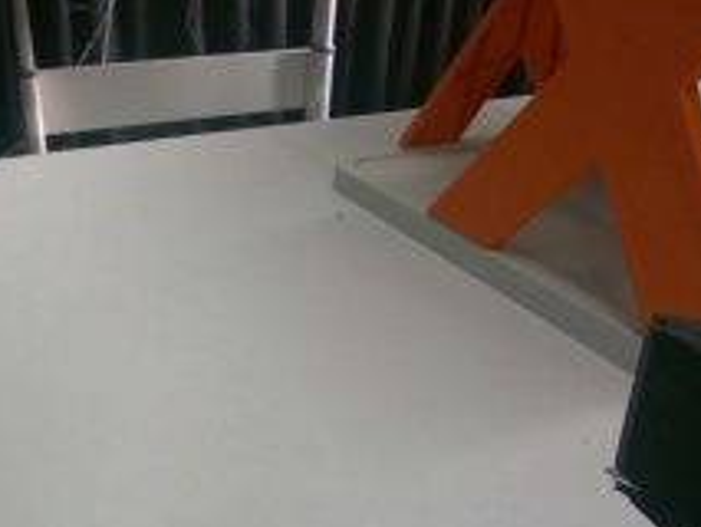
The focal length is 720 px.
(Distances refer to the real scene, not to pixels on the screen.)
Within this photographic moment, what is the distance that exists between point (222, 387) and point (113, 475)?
0.048m

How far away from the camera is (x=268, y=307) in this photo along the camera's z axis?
0.847 ft

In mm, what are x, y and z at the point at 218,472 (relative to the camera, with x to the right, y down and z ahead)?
(-34, 54, 179)

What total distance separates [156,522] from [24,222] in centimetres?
19.4

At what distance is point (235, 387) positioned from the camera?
0.213 meters

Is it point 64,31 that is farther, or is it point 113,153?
point 64,31

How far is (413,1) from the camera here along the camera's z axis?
7.816 feet

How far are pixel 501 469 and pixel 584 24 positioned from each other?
0.136 metres

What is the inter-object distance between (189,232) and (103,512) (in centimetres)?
16.6

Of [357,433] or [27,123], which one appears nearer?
[357,433]

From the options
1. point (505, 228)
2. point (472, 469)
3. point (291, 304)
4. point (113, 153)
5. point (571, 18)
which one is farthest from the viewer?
point (113, 153)

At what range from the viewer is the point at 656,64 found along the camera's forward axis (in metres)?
0.222

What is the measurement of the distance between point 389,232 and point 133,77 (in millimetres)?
1563

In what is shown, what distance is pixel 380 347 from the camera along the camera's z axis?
0.794 feet

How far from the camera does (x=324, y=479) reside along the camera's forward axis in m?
0.182

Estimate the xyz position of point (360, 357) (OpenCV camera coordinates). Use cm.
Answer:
(0.3, 3.1, 23.5)

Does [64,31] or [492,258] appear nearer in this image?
[492,258]

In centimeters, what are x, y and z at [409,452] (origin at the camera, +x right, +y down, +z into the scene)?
(1.5, 5.1, 19.6)

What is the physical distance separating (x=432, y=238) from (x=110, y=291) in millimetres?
136

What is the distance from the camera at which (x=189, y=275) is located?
0.902 feet

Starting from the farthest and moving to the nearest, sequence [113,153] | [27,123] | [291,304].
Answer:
[27,123] > [113,153] > [291,304]

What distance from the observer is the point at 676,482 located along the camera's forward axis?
9.1 cm

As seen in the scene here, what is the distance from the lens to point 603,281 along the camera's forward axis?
0.278m
